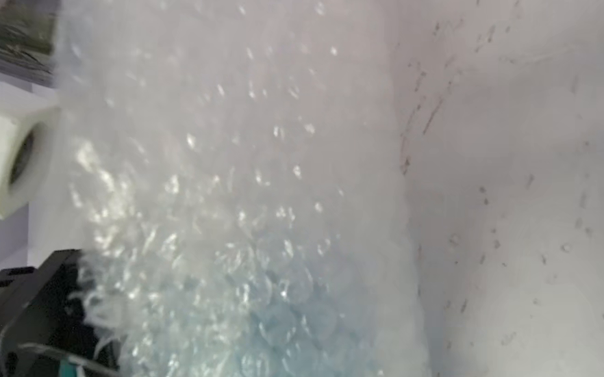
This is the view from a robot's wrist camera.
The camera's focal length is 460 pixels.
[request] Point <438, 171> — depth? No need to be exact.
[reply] Approx. 169 mm
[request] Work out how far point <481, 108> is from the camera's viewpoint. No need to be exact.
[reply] Approx. 158 mm
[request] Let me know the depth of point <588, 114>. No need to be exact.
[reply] Approx. 135 mm
